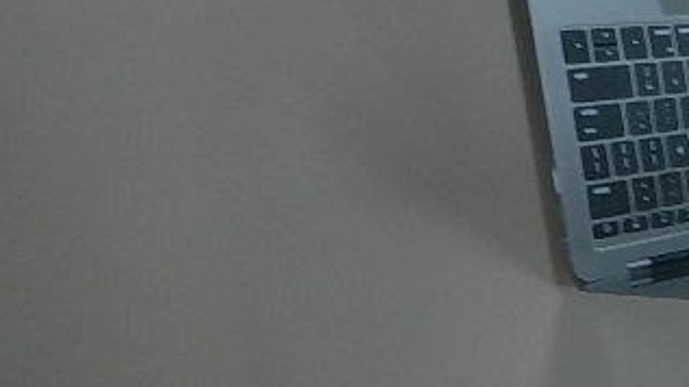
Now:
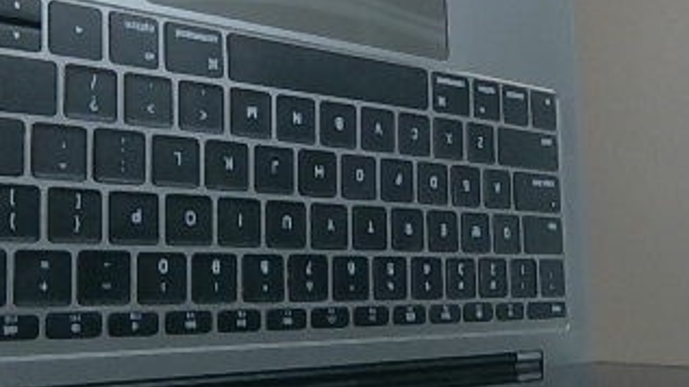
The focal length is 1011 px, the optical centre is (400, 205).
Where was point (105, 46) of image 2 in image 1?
[648, 49]
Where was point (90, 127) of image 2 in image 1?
[650, 99]
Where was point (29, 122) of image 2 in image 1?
[623, 103]
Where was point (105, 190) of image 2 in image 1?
[663, 136]
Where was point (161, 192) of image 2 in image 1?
out of view
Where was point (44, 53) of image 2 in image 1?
[623, 60]
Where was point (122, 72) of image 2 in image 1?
[659, 63]
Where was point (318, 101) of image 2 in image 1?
out of view
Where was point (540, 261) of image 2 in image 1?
out of view
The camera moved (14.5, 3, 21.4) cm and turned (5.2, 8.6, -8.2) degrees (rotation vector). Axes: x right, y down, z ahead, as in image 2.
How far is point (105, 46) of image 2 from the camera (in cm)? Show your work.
Match in image 1: (648, 49)
Lens distortion: small
Corrected for the turn = (648, 49) rotated by (-5.2, -8.6, 8.2) degrees = (503, 170)
Parallax in x = 503 - 105 = 398 px
Pixels from centre = 503 - 400 = 103 px
Depth = (focal length * move right - pixels from centre * move ahead) / parallax = (1011 * 14.5 - 103 * 21.4) / 398 = (14659.5 - 2204.2) / 398 = 12455.3 / 398 = 31.3 cm
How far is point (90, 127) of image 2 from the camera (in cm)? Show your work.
Match in image 1: (650, 99)
Lens distortion: small
Corrected for the turn = (650, 99) rotated by (-5.2, -8.6, 8.2) degrees = (499, 217)
Parallax in x = 499 - 90 = 409 px
Pixels from centre = 499 - 400 = 99 px
Depth = (focal length * move right - pixels from centre * move ahead) / parallax = (1011 * 14.5 - 99 * 21.4) / 409 = (14659.5 - 2118.6) / 409 = 12540.9 / 409 = 30.7 cm
